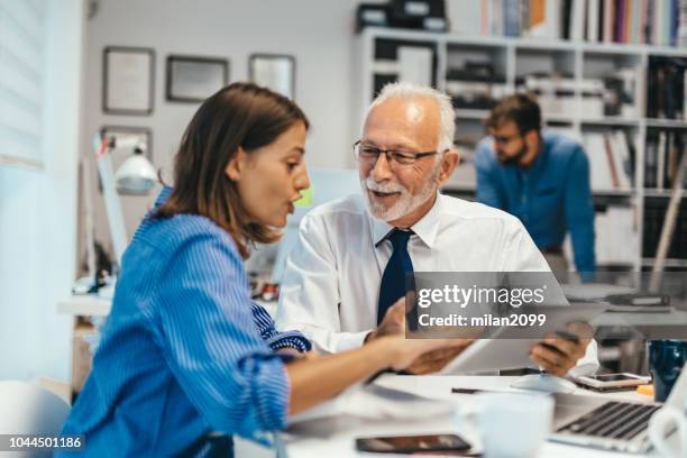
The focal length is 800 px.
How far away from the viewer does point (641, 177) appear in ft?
15.4

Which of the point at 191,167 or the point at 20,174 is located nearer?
the point at 191,167

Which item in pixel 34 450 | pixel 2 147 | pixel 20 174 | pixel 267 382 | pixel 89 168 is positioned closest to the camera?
pixel 267 382

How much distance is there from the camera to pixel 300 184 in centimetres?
123

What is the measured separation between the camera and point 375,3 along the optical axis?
4.68 metres

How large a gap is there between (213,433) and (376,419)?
230mm

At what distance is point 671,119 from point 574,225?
154cm

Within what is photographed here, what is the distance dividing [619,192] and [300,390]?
406 centimetres

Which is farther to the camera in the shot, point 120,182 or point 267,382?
point 120,182

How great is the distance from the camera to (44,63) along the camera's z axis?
3289 millimetres

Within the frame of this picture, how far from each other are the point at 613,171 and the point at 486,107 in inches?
33.4

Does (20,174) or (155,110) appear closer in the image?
(20,174)

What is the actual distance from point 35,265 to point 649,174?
3413mm

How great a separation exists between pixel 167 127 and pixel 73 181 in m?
1.37

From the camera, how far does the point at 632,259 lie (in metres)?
4.66

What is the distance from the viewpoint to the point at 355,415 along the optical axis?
1099mm

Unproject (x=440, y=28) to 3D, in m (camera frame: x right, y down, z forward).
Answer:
(0.55, -1.13, 4.52)

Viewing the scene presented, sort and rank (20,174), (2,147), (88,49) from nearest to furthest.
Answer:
1. (2,147)
2. (20,174)
3. (88,49)

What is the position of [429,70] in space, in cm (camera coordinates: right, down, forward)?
(49, -90, 454)

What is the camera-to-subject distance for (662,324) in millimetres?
1680

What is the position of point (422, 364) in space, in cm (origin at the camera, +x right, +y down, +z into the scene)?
(13, 22, 132)

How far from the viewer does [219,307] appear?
1.00 meters

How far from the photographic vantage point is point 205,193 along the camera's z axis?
1.16 m
